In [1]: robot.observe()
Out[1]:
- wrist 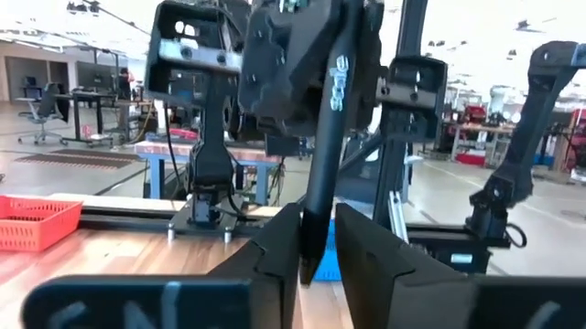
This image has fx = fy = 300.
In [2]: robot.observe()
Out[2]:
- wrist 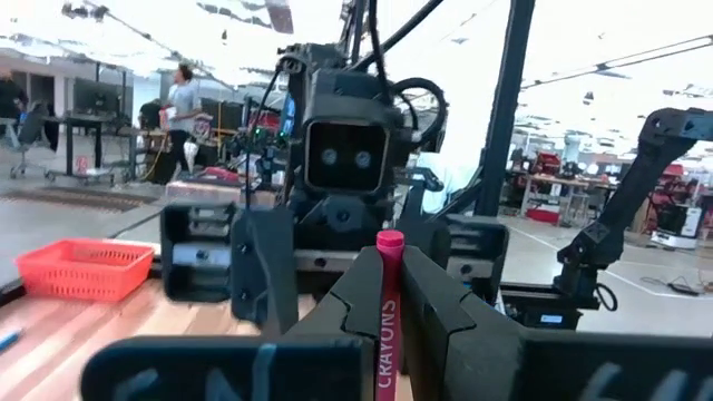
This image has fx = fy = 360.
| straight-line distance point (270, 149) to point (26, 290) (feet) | 4.1 |
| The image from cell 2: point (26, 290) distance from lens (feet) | 1.7 |
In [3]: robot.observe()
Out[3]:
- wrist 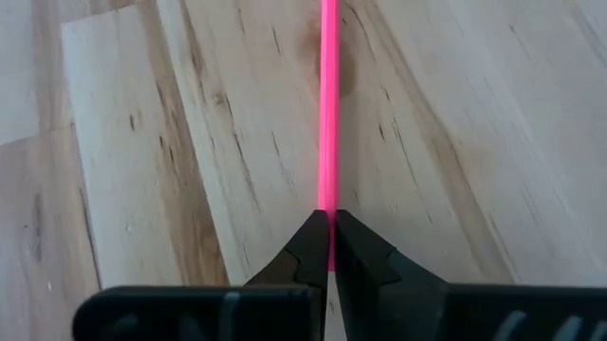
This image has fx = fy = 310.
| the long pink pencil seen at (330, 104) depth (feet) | 0.4 |
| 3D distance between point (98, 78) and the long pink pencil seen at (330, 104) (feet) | 0.3 |
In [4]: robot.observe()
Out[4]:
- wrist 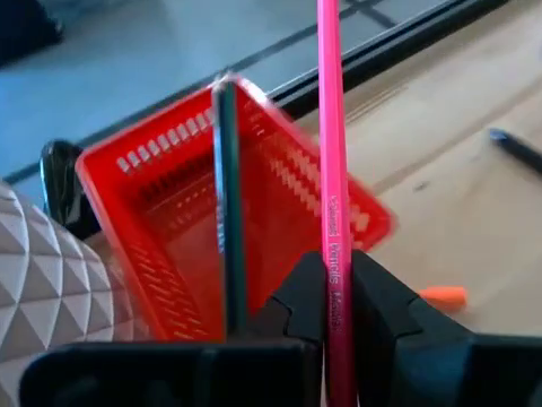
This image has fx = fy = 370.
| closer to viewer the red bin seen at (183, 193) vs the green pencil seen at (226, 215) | green pencil |
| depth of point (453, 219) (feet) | 0.7 |
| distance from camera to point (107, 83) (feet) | 6.3 |
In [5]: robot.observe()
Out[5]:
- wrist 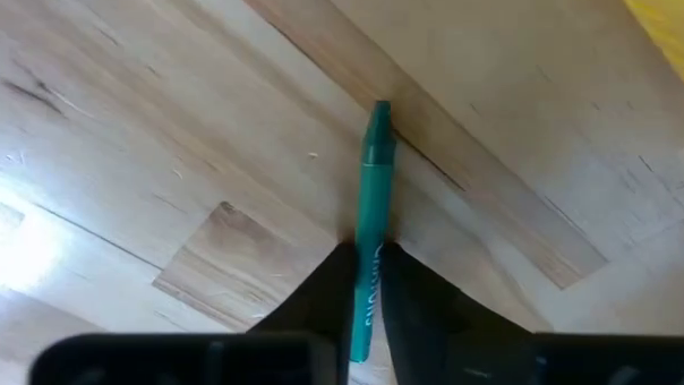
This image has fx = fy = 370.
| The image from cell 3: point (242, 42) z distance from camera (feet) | 0.4 |
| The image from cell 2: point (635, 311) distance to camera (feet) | 10.3 |
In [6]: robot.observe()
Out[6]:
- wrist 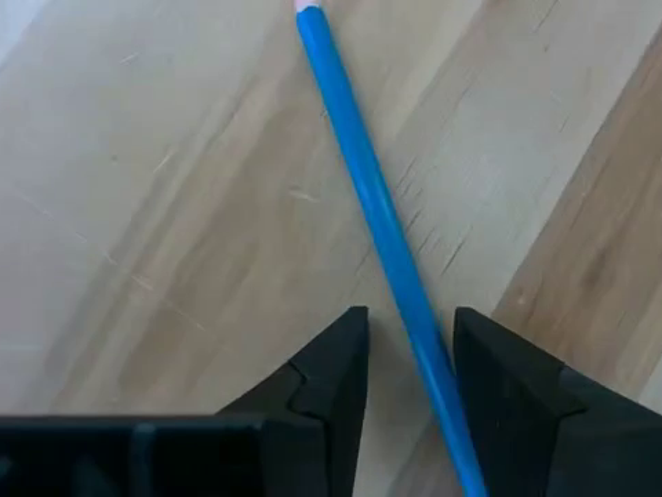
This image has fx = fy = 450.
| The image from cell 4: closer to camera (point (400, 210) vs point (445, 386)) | point (445, 386) |
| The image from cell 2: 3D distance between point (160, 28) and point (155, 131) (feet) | 4.5 |
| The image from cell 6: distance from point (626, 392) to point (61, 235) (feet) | 0.5 |
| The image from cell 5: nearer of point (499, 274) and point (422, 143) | point (422, 143) |
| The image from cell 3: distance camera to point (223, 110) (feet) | 0.4 |
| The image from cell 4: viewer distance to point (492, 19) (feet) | 1.1 |
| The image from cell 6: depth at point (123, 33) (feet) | 0.4 |
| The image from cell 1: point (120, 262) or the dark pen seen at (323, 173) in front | dark pen seen at (323, 173) |
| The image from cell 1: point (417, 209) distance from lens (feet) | 10.0 |
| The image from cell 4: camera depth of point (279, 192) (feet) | 0.8 |
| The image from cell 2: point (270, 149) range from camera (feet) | 5.6 |
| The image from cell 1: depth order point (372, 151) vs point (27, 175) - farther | point (27, 175) |
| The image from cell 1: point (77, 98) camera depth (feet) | 15.5 |
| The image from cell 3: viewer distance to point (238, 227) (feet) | 0.4 |
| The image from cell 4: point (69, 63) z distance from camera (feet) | 6.9 |
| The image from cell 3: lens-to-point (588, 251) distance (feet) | 0.4 |
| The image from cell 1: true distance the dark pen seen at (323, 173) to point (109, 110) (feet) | 19.1 |
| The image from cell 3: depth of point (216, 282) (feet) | 0.4 |
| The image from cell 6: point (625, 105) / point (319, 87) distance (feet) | 0.3 |
